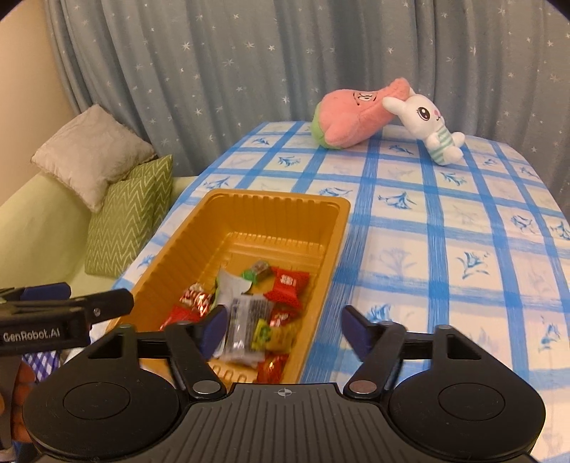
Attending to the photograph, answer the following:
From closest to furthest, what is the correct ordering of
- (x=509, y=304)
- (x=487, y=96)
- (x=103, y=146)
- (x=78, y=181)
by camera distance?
(x=509, y=304) → (x=487, y=96) → (x=78, y=181) → (x=103, y=146)

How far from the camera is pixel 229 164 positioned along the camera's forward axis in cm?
59.6

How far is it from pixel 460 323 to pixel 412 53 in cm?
63.8

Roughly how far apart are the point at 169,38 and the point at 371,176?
820 millimetres

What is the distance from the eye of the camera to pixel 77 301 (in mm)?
119

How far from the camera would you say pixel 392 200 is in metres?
0.411

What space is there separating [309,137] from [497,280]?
543mm

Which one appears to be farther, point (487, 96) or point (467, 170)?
point (487, 96)

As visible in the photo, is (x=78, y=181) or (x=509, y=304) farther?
(x=78, y=181)

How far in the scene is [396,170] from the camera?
0.481m

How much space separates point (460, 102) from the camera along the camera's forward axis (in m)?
0.539

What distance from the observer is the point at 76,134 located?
791 millimetres

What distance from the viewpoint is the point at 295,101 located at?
74.8 centimetres

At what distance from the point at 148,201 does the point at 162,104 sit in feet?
1.449

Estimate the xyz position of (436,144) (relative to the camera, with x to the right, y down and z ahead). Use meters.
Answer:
(0.296, -0.200, 0.431)

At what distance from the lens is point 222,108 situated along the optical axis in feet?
2.782

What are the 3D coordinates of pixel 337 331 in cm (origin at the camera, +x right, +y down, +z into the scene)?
(5.8, 9.2, 27.7)

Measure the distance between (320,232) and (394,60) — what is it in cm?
53.7

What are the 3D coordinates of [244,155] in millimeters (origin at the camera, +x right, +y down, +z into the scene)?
(-96, -223, 617)

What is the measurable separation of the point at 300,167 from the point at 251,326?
364 mm

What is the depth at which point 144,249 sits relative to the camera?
42.0 cm

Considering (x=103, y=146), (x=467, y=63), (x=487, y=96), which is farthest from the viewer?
(x=103, y=146)

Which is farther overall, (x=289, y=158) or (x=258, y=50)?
(x=258, y=50)
